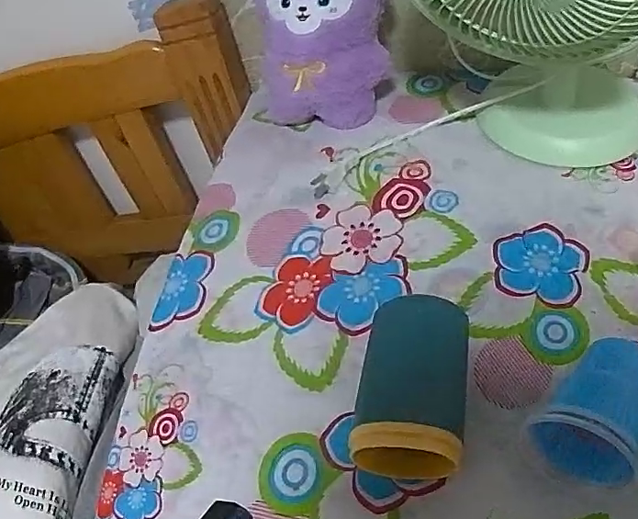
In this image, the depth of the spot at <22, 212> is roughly 35.5 in.
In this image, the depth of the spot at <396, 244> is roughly 18.4 in.
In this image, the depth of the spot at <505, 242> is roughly 17.4 in.
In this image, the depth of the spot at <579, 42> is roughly 14.1 in.
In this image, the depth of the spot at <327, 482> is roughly 13.8 in.
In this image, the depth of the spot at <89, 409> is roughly 23.2 in.
